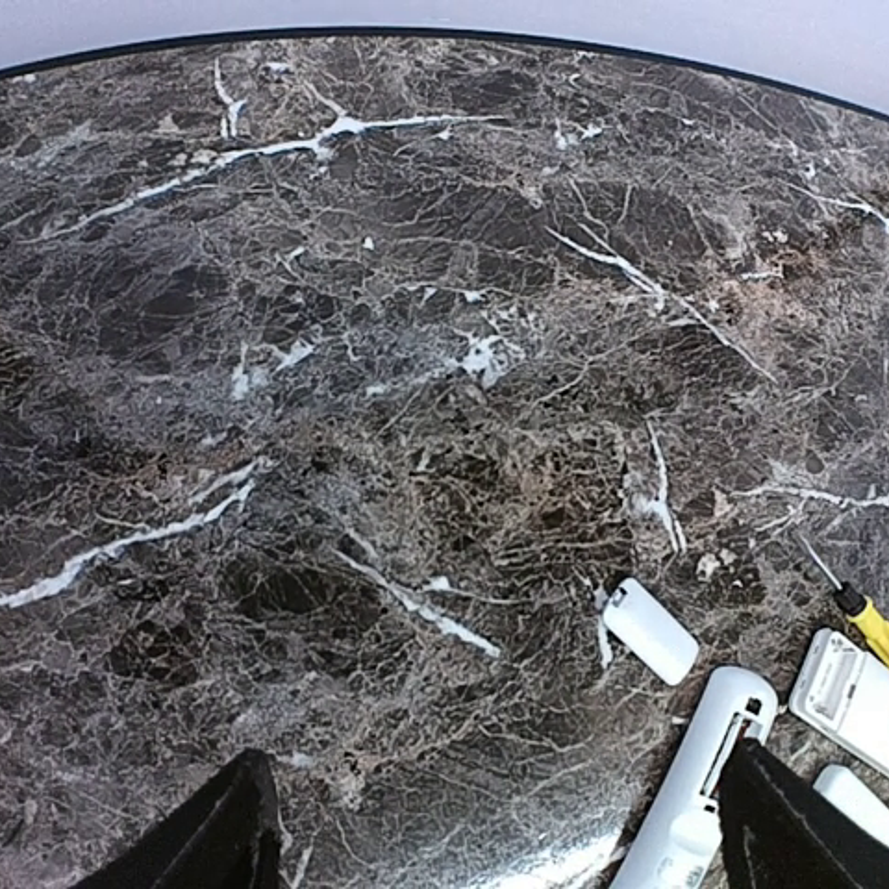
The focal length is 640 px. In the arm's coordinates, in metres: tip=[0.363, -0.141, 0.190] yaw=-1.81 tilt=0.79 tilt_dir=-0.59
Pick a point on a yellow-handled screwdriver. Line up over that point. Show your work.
Yellow-handled screwdriver: at (882, 638)
Where the gripper would land: (364, 697)
Error right in the image ≈ 0.304 m
Error up in the image ≈ 0.006 m
Image right, in the arm's axes = (cos(yaw), sin(yaw)) = (cos(-1.81), sin(-1.81)) = (-0.237, -0.972)
Image up, in the arm's axes = (-sin(yaw), cos(yaw)) = (0.972, -0.237)
Move = error right × image right + error up × image up = 0.304 × (-0.237, -0.972) + 0.006 × (0.972, -0.237) = (-0.066, -0.297) m
Target = tip + move = (0.363, -0.141) + (-0.066, -0.297) = (0.297, -0.438) m
Length of the move = √((-0.066)² + (-0.297)²) = 0.304 m
Lined up before moving (within 0.02 m)? 0.304 ≥ 0.02, so no
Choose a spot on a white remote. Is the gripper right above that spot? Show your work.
White remote: at (676, 843)
Where the gripper would land: (364, 697)
Error right in the image ≈ 0.141 m
Error up in the image ≈ -0.080 m
Image right, in the arm's axes = (cos(yaw), sin(yaw)) = (cos(-1.81), sin(-1.81)) = (-0.237, -0.972)
Image up, in the arm's axes = (-sin(yaw), cos(yaw)) = (0.972, -0.237)
Move = error right × image right + error up × image up = 0.141 × (-0.237, -0.972) + (-0.080) × (0.972, -0.237) = (-0.111, -0.118) m
Target = tip + move = (0.363, -0.141) + (-0.111, -0.118) = (0.252, -0.259) m
Length of the move = √((-0.111)² + (-0.118)²) = 0.162 m
Lined up (within 0.02 m)? 0.162 ≥ 0.02, so no
